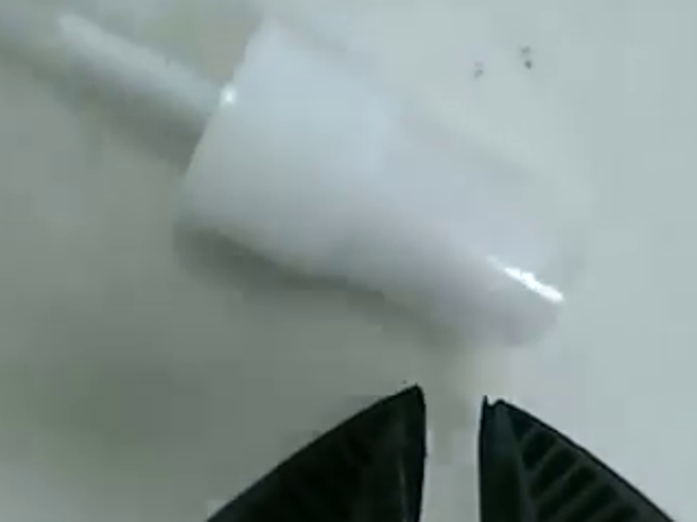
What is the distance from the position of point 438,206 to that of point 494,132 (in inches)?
0.54

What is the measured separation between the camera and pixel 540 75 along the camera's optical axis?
0.14 metres

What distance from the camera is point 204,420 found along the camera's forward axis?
6.24 inches

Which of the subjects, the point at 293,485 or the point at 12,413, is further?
the point at 12,413

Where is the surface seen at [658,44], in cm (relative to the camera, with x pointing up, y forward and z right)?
(3.1, 13.7, 4.4)

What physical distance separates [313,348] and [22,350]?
44 mm

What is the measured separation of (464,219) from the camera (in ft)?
0.47

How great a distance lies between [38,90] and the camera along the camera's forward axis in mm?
151

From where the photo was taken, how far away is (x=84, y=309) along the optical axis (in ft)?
0.52

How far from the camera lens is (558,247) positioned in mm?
146

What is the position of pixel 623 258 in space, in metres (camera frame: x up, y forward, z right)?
(0.001, 0.145, 0.041)

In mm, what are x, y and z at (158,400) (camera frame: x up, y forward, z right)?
(-22, 159, -29)

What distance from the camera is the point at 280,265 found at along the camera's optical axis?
0.493 feet

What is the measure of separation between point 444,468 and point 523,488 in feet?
0.13

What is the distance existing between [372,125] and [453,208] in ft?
0.05

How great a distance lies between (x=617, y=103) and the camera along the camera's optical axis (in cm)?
13.9

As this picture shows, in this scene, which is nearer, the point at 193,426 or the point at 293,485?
the point at 293,485

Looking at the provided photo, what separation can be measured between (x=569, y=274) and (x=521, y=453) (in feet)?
0.11

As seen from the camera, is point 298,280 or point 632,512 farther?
point 298,280

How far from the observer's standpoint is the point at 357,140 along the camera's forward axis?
0.14m
